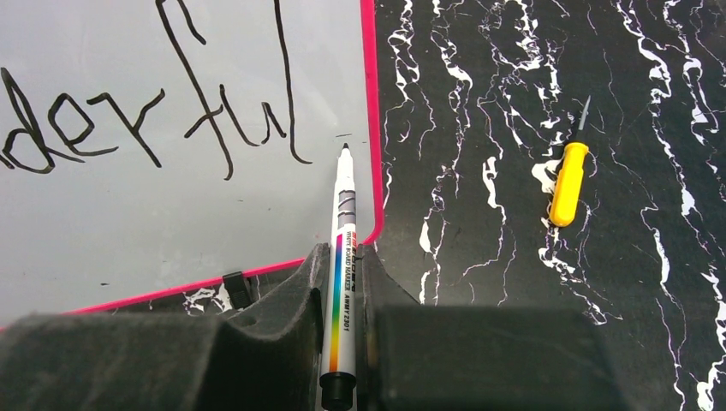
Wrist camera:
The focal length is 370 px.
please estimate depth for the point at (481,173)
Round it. about 13 in
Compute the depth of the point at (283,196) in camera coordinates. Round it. about 9 in
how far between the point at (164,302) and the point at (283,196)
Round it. about 5 in
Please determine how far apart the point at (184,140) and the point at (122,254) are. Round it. about 4 in
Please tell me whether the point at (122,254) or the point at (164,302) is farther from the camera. the point at (164,302)
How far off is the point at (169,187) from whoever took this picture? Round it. about 8 in
